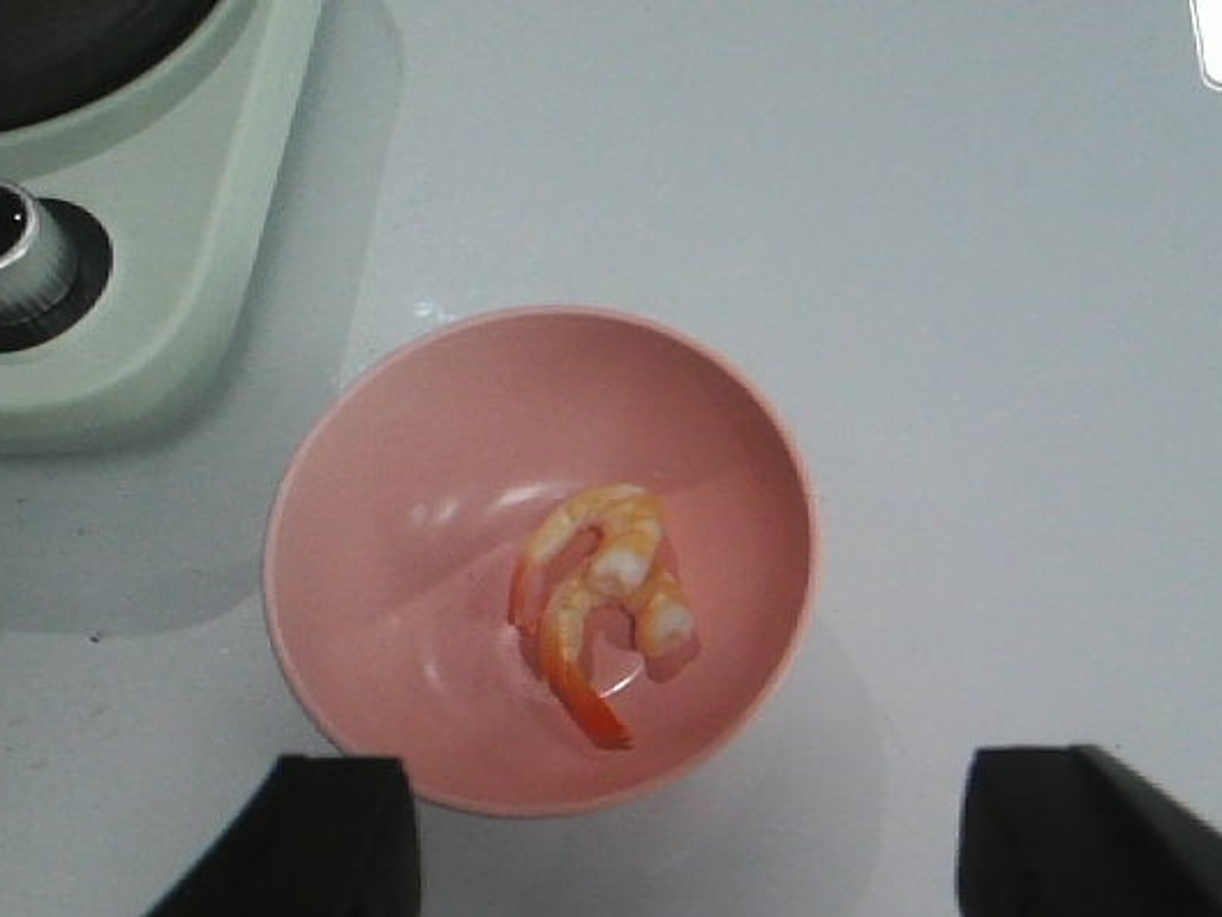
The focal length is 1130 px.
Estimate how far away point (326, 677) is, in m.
0.275
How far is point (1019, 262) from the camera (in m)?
0.391
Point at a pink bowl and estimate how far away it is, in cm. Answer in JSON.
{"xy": [419, 486], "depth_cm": 31.9}
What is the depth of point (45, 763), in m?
0.317
